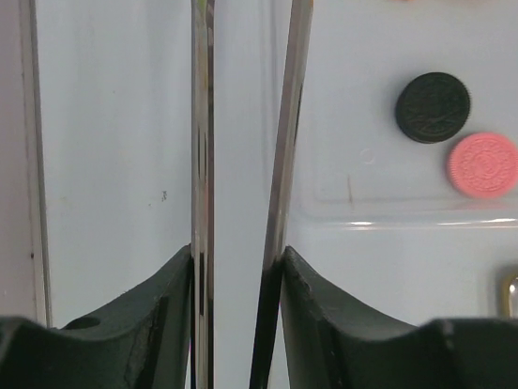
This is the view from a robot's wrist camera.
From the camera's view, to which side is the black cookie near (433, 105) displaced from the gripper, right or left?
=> right
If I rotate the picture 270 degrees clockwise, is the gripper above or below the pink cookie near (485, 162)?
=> below
